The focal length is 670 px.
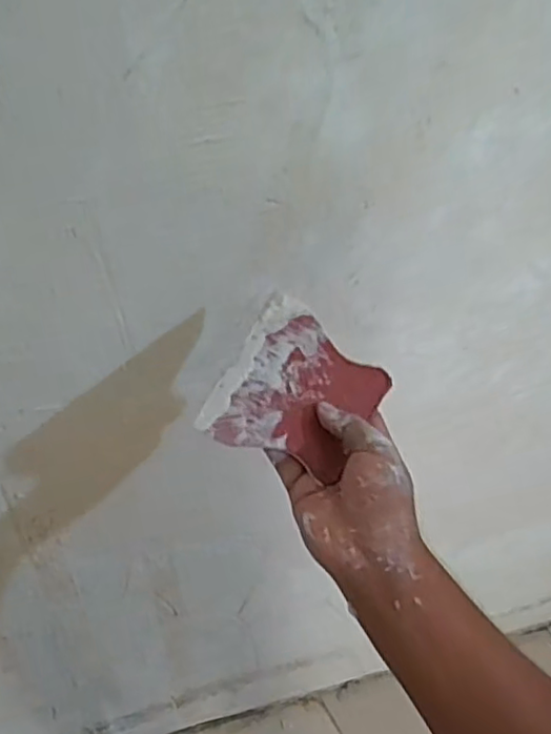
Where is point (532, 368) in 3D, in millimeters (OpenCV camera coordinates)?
(290, 14, 814)

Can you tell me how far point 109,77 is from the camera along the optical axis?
1.352 ft

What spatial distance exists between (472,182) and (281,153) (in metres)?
0.174

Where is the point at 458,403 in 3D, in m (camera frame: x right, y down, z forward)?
(0.206, 0.053, 0.799)

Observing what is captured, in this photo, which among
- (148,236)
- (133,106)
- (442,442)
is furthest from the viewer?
(442,442)

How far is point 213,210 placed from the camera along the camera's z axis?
500 millimetres

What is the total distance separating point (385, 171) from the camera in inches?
21.08

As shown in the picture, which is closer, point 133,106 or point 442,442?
point 133,106

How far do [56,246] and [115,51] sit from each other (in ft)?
0.426

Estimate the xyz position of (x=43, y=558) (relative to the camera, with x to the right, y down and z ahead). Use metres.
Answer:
(-0.272, 0.229, 0.729)

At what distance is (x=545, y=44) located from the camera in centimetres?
50.7

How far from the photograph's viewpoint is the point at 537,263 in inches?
26.90

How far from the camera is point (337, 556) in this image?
41.3cm

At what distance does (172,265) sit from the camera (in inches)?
20.19

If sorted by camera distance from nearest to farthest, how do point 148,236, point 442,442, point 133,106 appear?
point 133,106 → point 148,236 → point 442,442

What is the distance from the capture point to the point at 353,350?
2.125ft

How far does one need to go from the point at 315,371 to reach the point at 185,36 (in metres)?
0.223

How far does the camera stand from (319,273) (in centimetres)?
57.2

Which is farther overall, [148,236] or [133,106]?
[148,236]

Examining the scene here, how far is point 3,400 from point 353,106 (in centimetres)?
35.1

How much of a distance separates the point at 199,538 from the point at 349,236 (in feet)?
1.734

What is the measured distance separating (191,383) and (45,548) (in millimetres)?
293
